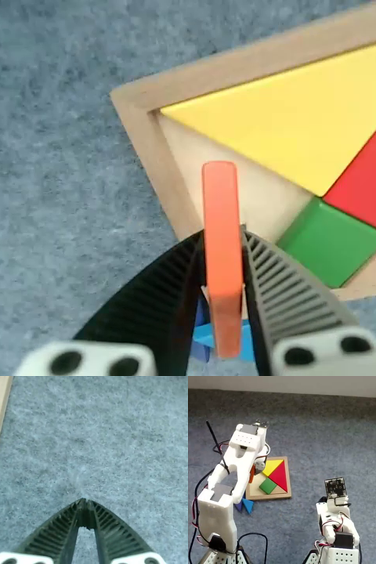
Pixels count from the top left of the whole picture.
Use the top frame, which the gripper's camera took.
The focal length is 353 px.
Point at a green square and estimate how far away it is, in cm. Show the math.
Location: (328, 239)
Edges: (299, 214), (363, 265)
Size in pixels = √((363 − 299)² + (265 − 214)²) = 82 px
Physical size ≈ 3.6 cm
Depth = focal length × physical size ÷ size in pixels = 353 × 3.6 ÷ 82 = 15.5 cm
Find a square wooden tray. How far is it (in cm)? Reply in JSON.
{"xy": [141, 133], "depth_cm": 12.7}
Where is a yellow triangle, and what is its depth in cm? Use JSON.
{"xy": [297, 126], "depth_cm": 12.2}
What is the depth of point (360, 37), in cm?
10.8
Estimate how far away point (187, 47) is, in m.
0.119
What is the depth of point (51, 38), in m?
0.118
